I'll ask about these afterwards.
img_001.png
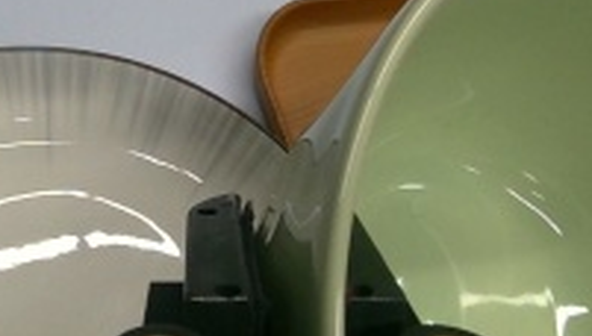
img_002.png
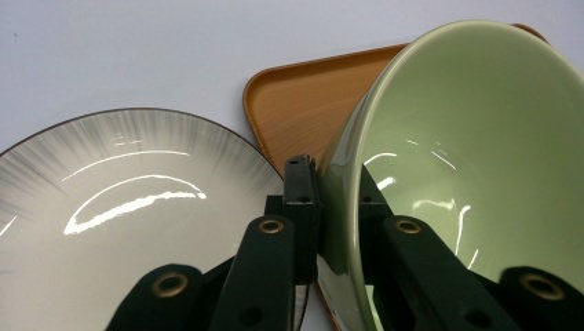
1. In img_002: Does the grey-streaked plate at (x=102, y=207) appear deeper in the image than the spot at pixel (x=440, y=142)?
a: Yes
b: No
a
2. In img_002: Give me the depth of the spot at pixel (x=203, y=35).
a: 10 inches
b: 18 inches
a
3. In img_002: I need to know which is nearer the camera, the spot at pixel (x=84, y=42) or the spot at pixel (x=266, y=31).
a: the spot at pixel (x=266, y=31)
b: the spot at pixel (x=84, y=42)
b
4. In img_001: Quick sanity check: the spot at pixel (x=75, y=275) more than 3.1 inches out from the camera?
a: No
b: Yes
b
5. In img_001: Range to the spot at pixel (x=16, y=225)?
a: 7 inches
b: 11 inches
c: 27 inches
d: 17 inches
a
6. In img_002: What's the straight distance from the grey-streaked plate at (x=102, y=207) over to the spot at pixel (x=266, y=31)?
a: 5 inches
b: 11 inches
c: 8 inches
c
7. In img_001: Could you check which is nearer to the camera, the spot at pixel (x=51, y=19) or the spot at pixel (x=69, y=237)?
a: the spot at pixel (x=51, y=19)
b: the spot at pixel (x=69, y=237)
b
